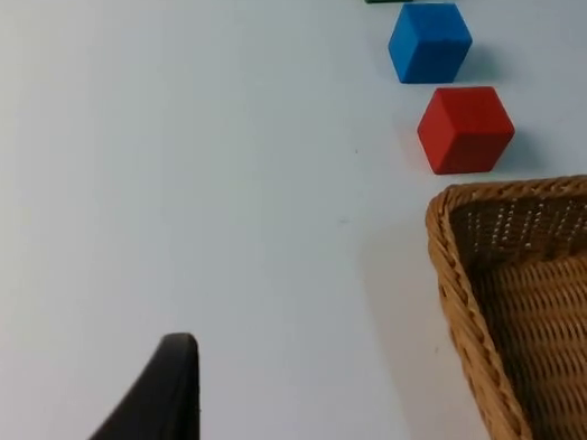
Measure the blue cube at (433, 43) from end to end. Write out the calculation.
Actual size: about 7.3 cm
Opposite edges: (389, 43), (471, 43)
Apparent size = 471 - 389 = 82 px
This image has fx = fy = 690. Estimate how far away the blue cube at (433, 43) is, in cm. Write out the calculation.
Depth = focal length * actual size / apparent size = 690 * 7.3 / 82 = 61.4 cm
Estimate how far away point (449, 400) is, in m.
0.445
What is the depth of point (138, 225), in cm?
50.3
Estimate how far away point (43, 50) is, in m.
0.605
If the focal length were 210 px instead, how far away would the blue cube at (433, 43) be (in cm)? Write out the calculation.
Depth = focal length * actual size / apparent size = 210 * 7.3 / 82 = 18.7 cm
